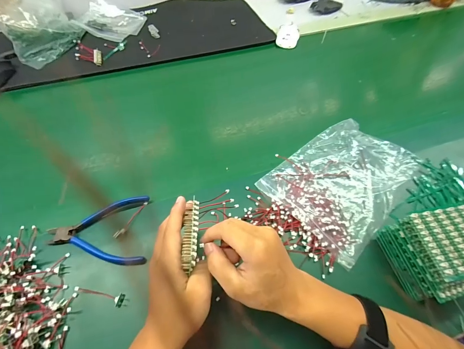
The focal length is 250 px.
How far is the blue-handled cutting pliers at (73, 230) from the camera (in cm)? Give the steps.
Edge pixels: (49, 244), (149, 198)
Actual span across the line of sight ~ 15.6 cm
Apparent span = sqrt((149 - 49)**2 + (244 - 198)**2) = 110 px
Depth = focal length * actual span / apparent span = 250 * 15.6 / 110 = 35.5 cm
